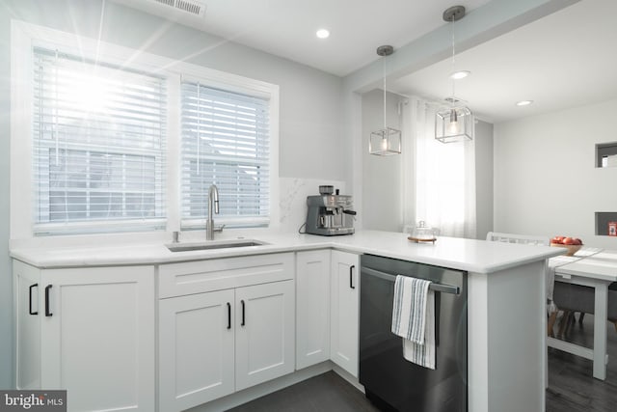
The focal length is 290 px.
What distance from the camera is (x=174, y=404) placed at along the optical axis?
4.97 ft

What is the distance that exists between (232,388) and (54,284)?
105 centimetres

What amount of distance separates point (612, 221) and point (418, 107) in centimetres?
292

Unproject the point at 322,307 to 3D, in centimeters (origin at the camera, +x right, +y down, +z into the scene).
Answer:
(10, 70, 203)

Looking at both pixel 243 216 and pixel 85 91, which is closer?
pixel 85 91

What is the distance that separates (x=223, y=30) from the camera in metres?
2.20

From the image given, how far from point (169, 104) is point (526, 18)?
2.34m

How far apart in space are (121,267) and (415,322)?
1.43 m

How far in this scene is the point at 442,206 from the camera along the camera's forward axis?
3.81 meters

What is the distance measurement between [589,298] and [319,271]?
1941 mm

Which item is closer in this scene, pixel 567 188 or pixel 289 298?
pixel 289 298

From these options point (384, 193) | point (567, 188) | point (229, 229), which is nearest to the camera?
point (229, 229)

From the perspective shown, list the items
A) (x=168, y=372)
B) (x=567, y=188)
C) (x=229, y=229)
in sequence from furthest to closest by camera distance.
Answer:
(x=567, y=188), (x=229, y=229), (x=168, y=372)

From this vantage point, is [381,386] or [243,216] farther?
[243,216]

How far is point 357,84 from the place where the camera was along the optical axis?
2.87 metres

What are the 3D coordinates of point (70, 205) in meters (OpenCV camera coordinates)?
(-1.42, -0.01, 1.77)

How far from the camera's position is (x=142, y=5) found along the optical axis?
6.28 feet

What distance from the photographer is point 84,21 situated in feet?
5.89

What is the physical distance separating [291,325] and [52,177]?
1.68 m

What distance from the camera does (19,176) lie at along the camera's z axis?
1623 millimetres

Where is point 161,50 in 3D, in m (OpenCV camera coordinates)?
(-1.02, -1.08, 2.05)

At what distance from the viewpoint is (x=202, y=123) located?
2232 millimetres

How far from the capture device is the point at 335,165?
2982 mm
